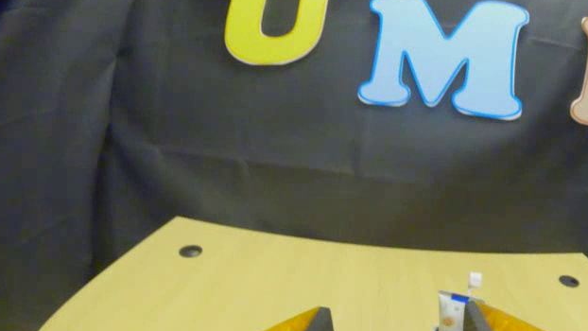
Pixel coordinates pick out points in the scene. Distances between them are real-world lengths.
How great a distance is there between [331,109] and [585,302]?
32.84 inches

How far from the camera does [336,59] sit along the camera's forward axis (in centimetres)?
71.8

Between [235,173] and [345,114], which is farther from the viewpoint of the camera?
[235,173]

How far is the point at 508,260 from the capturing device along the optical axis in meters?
0.621

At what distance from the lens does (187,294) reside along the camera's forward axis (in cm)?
55.3

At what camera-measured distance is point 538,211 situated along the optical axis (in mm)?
588

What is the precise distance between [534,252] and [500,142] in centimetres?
38.5

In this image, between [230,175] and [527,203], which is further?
[230,175]

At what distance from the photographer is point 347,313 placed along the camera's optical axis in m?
0.499

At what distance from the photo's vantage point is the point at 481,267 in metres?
0.611

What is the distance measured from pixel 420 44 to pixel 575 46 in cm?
42.9

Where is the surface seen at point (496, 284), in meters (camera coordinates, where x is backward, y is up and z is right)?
(-0.526, -0.315, 0.444)

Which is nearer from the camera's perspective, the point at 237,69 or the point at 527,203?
the point at 527,203

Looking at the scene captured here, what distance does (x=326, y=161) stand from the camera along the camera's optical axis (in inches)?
30.50

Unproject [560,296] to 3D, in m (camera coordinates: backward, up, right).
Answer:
(-0.422, -0.346, 0.573)

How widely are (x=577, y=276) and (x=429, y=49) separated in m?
0.792

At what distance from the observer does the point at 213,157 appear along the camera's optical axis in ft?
2.959
